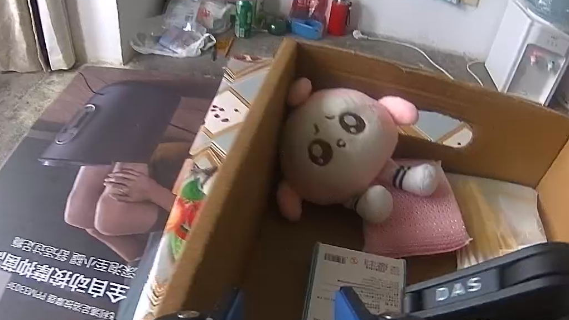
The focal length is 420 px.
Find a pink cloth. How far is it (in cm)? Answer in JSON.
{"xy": [422, 224], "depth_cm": 32.8}
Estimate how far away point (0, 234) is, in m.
0.359
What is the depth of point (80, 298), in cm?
33.3
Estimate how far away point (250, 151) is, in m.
0.248
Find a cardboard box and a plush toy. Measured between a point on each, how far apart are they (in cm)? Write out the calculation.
Cardboard box: at (267, 265), depth ~ 31.9 cm
Plush toy: at (338, 139), depth ~ 32.0 cm
Difference in the image plane ~ 11.2 cm
Depth difference = 32.0 - 31.9 = 0.1 cm
Total distance = sqrt(difference in the image plane**2 + depth difference**2) = sqrt(11.2**2 + 0.1**2) = 11.2 cm
